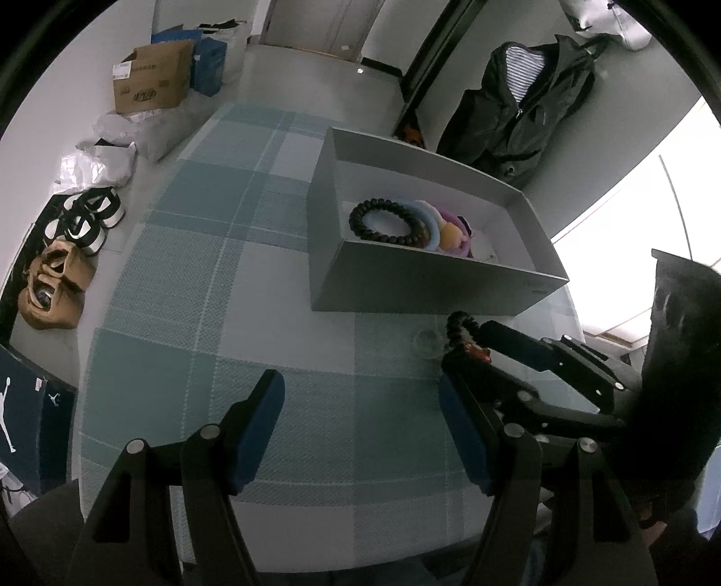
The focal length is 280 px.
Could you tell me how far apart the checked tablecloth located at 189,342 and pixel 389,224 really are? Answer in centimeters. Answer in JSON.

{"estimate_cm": 15.7}

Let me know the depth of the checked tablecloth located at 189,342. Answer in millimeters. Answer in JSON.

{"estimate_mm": 121}

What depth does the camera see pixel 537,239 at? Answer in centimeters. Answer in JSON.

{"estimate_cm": 19.4}

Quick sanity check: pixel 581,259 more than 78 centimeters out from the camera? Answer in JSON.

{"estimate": false}

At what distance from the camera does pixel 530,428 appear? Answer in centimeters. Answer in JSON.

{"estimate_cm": 9.5}

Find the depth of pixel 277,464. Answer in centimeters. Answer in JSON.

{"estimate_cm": 11.2}

